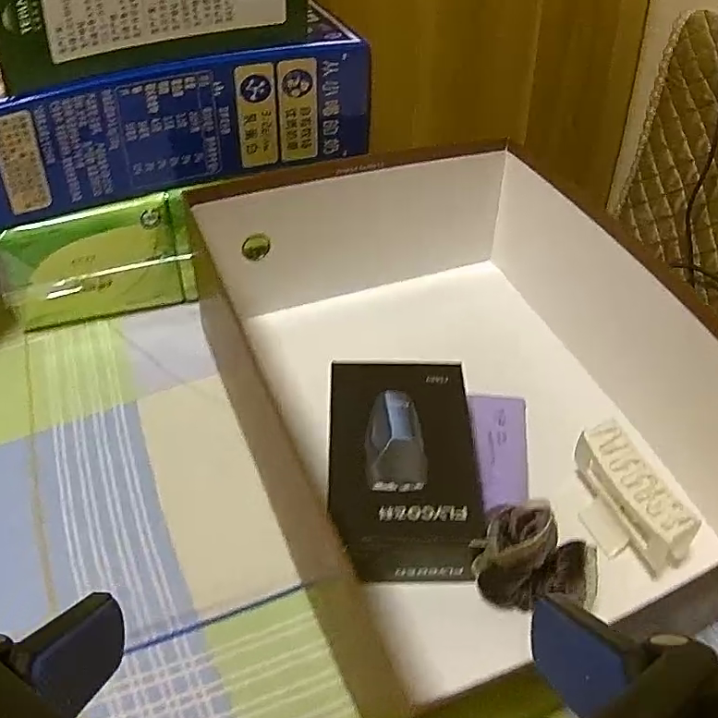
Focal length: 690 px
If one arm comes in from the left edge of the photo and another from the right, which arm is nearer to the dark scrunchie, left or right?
right
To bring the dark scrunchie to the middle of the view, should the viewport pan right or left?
right
